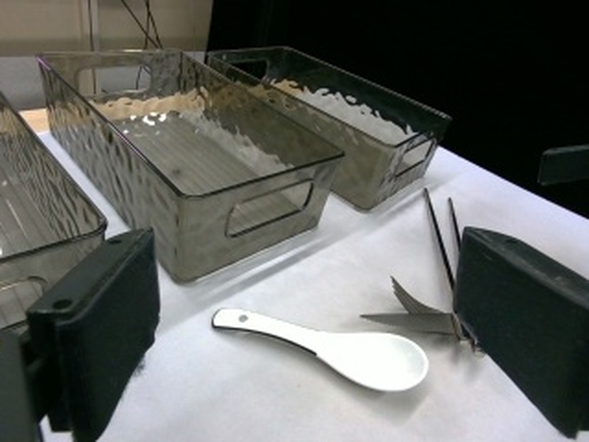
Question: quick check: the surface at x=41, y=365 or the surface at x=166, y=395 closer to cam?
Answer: the surface at x=41, y=365

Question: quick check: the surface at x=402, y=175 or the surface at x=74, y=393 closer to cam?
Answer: the surface at x=74, y=393

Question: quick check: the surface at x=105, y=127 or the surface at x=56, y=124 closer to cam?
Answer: the surface at x=105, y=127

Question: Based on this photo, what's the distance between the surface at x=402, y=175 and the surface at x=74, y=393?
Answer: 40.2 cm

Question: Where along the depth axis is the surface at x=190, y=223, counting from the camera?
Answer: 24.5 cm

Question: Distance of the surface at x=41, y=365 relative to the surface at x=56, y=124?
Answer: 38.3 cm

